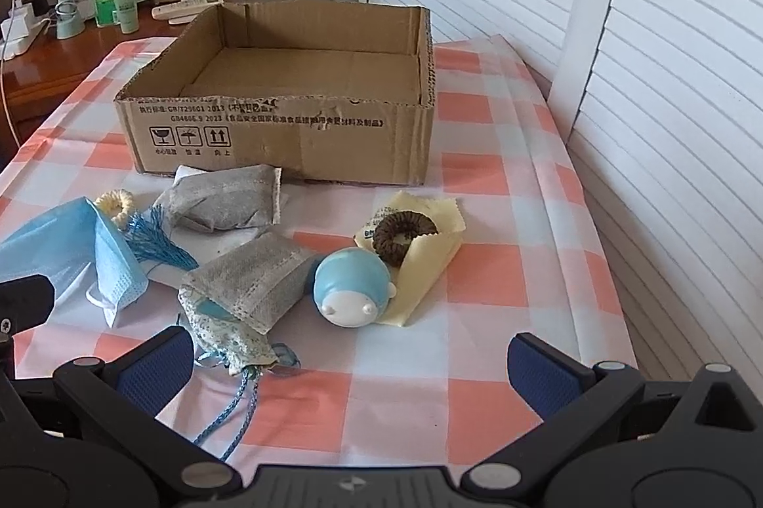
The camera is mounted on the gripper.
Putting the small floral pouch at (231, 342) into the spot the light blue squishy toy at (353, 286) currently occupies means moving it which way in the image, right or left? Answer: right
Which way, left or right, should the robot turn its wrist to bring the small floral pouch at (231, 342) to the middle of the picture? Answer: left
